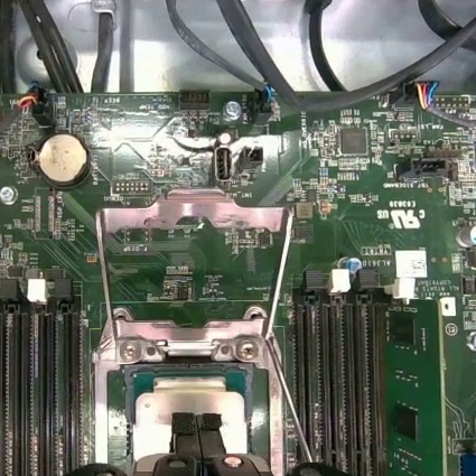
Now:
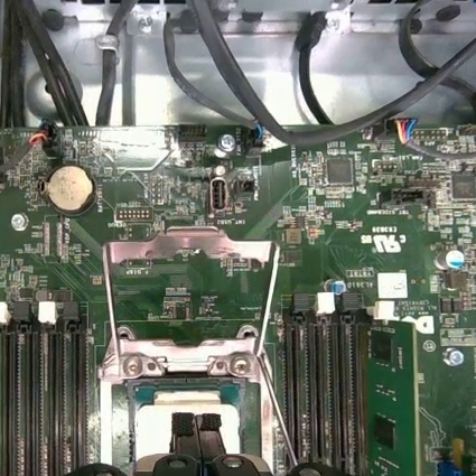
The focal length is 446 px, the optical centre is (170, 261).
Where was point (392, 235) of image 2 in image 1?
[411, 210]
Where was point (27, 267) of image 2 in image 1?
[16, 243]
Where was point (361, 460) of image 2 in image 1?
[378, 453]
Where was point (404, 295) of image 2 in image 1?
[424, 274]
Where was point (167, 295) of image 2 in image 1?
[168, 274]
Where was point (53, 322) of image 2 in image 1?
[43, 301]
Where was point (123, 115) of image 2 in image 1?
[120, 84]
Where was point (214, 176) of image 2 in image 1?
[218, 144]
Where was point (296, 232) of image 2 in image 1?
[307, 206]
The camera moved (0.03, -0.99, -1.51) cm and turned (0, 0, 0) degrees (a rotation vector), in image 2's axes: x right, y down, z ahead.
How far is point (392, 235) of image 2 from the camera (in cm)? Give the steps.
Match in image 1: (411, 210)
Lens distortion: small
Corrected for the turn = (411, 210) rotated by (0, 0, 0) degrees = (411, 210)
Shift in y = 210 - 235 = -25 px
Pixels from centre = 210 - 261 = -51 px
Depth = (focal length * move down - pixels from centre * move ahead) / shift = (446 * (-0.99) - (-51) * (-1.51)) / (-25) = (-441.54 - 77.01) / (-25) = -518.55 / (-25) = 20.7 cm
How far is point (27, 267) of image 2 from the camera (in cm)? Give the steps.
Match in image 1: (16, 243)
Lens distortion: small
Corrected for the turn = (16, 243) rotated by (0, 0, 0) degrees = (16, 243)
Shift in y = 243 - 267 = -24 px
Pixels from centre = 243 - 261 = -18 px
Depth = (focal length * move down - pixels from centre * move ahead) / shift = (446 * (-0.99) - (-18) * (-1.51)) / (-24) = (-441.54 - 27.18) / (-24) = -468.72 / (-24) = 19.5 cm
